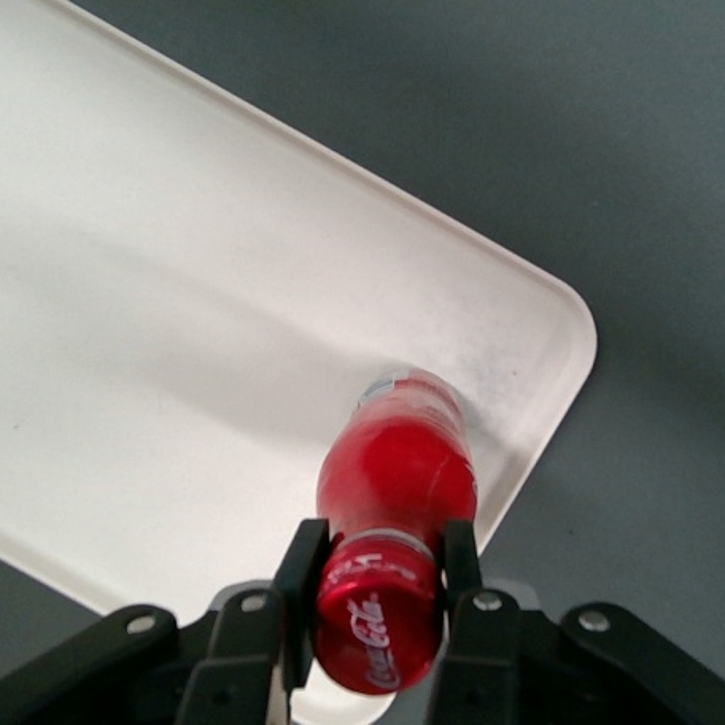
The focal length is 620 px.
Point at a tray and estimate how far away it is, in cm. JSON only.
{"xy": [159, 291], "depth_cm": 31.1}
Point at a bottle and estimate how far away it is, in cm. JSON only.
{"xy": [396, 474], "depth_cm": 15.5}
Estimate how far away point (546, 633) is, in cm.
10.6
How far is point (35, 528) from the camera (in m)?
0.321
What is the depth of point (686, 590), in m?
0.320
